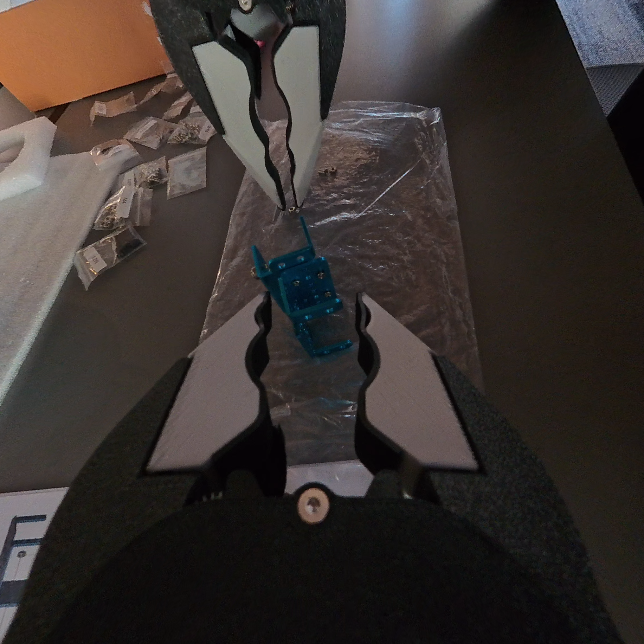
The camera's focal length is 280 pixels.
How far away from the viewer does the blue perforated metal bracket assembly seen at (301, 295) sit? A rough figure will do.
160mm
Which of pixel (465, 193) and pixel (382, 398) is at the front, depth-wise?
Pixel (382, 398)
Tell me how much more distant pixel (80, 305) is than pixel (277, 4). A rough figure will do.
92mm
Determine the distance from pixel (277, 4) to the blue perforated metal bracket assembly seen at (301, 295). A rough figure will do.
137mm
